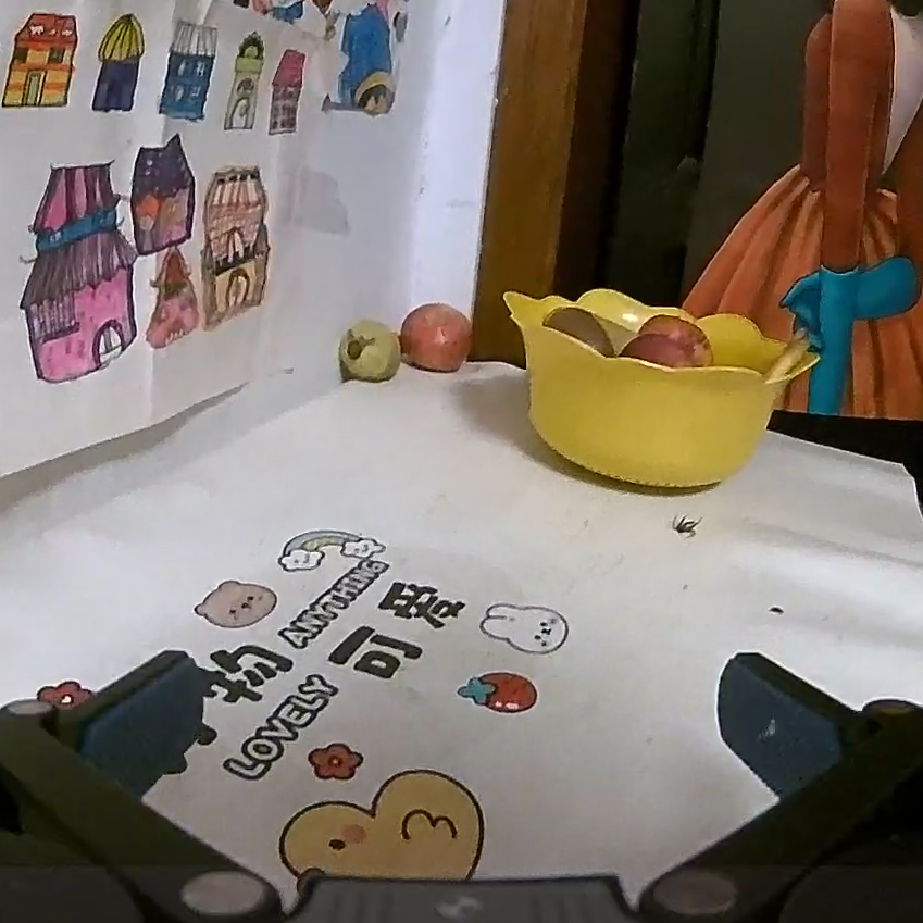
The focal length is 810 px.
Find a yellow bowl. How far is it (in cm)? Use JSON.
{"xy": [637, 423], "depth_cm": 49.0}
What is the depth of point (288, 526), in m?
0.440
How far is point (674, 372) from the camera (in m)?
0.459
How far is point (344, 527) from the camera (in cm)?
44.8
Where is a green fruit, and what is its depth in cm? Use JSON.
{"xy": [372, 345], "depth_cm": 68.5}
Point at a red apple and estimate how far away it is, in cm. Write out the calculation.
Position in the image: (432, 335)
Opposite edges: (435, 303), (435, 371)
Span in the image = 371 - 303 = 68 px
True span ≈ 6.4 cm
Distance = focal length * true span / span in the image = 810 * 6.4 / 68 = 76.2 cm
